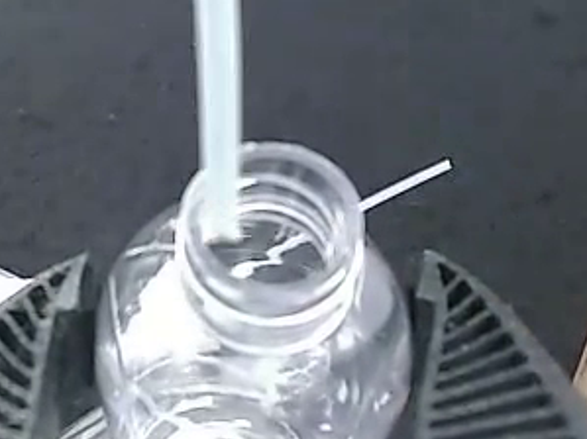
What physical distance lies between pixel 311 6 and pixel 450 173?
108 millimetres

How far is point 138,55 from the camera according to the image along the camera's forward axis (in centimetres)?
37.4

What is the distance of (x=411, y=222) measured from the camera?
329mm

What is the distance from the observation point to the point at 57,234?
31.5 centimetres

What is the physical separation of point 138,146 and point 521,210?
145mm

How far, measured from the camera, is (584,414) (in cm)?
10.1

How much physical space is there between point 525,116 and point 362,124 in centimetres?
6.4

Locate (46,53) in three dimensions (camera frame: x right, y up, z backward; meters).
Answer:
(-0.106, 0.071, -0.372)

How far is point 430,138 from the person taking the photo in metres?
0.353

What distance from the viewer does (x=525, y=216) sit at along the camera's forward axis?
333 mm

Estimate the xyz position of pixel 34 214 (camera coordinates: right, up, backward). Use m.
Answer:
(-0.094, 0.001, -0.319)

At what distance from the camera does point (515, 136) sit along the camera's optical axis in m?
0.356

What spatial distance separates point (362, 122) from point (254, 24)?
7.3cm

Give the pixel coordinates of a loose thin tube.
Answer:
(401,185)

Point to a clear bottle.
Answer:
(250,353)

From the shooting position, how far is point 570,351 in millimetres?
306
